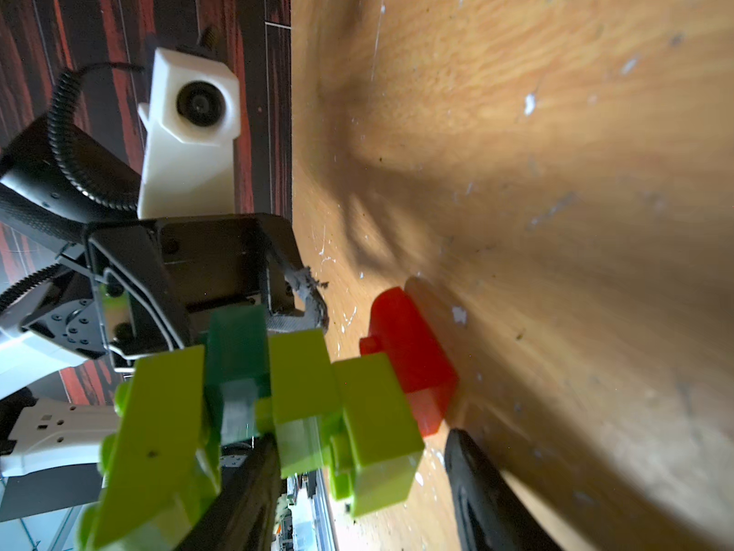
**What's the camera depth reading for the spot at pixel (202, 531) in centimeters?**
6.1 cm

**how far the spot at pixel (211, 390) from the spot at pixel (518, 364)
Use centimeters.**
8.4 cm

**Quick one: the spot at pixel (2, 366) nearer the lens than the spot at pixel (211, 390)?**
No

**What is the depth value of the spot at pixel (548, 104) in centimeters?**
6.5 cm

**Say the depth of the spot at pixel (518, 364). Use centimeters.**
7.6 cm

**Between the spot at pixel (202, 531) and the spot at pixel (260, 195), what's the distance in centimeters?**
68.7 cm

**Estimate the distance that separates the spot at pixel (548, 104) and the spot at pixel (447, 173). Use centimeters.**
3.6 cm

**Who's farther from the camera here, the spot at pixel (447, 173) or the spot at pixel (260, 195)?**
The spot at pixel (260, 195)

